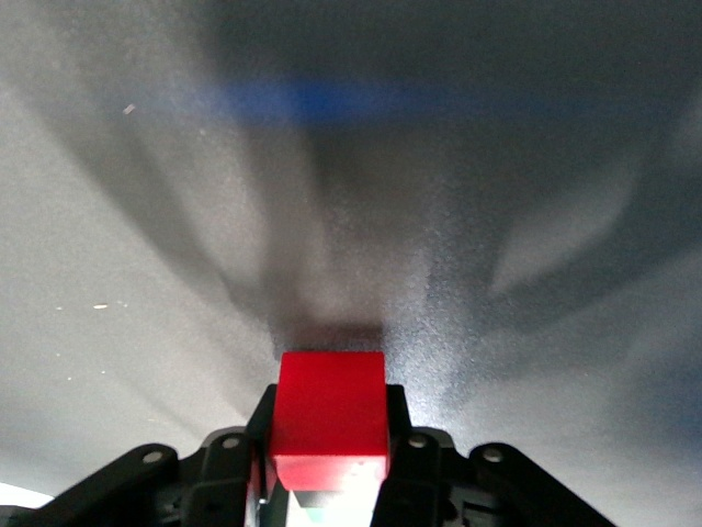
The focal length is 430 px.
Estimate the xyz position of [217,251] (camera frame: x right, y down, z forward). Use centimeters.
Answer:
(-3.3, -0.3, 10.1)

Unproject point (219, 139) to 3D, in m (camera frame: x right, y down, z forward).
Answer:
(-0.024, -0.023, 0.076)

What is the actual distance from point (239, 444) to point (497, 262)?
0.08 m

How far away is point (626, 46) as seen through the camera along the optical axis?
0.06 meters

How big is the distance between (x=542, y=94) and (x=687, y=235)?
51mm

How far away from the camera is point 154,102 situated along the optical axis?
7.1 cm

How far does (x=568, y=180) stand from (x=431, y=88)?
3.3 cm

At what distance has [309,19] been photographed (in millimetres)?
60

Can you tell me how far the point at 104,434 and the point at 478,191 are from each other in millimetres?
262

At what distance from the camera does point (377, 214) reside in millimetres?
88

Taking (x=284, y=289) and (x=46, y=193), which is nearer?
(x=46, y=193)

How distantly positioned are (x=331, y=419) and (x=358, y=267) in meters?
0.05

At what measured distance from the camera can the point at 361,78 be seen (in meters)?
0.07

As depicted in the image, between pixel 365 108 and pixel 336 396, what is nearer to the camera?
pixel 365 108

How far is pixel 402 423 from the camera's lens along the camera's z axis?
129 mm

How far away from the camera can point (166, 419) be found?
0.21m

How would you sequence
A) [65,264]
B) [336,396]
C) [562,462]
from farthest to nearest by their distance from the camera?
[562,462] > [336,396] > [65,264]

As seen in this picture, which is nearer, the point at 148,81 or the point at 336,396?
the point at 148,81

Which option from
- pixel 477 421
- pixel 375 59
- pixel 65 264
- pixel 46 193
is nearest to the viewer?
pixel 375 59

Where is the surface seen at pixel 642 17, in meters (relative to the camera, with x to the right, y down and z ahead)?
(0.040, -0.034, 0.058)

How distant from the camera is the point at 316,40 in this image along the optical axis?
6.3cm

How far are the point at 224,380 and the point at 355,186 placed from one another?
0.12m

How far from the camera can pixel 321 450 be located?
121 millimetres
